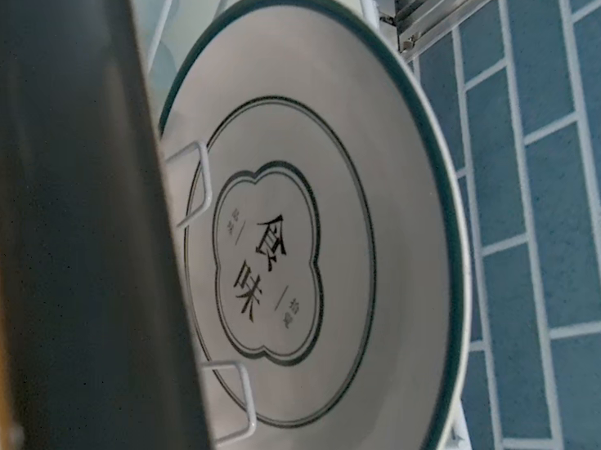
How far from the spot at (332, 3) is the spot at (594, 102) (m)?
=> 0.282 m
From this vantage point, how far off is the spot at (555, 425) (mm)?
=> 365 mm
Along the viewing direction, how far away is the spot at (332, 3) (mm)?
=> 165 mm
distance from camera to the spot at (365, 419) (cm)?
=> 17.0 cm
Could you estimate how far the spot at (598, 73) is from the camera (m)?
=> 0.394 m
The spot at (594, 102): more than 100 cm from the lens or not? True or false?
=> false
